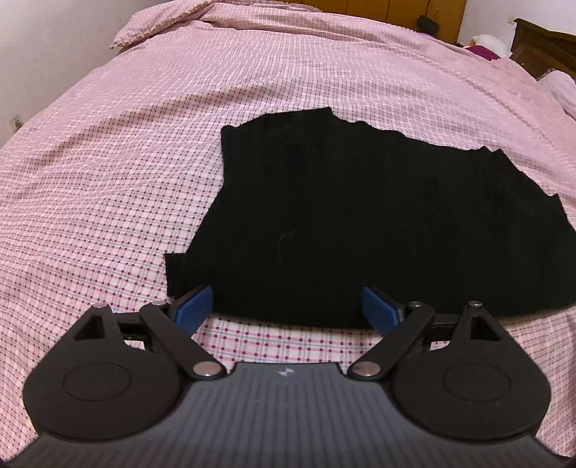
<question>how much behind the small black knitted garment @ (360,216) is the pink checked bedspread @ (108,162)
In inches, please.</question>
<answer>Estimated 1.4 inches.</answer>
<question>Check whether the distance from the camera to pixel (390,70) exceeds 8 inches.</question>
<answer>Yes.</answer>
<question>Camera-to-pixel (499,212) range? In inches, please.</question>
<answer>Around 9.2 inches.</answer>
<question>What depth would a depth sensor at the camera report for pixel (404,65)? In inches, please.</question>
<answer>21.1 inches or so.</answer>
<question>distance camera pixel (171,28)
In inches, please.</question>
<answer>Maybe 25.6 inches.</answer>
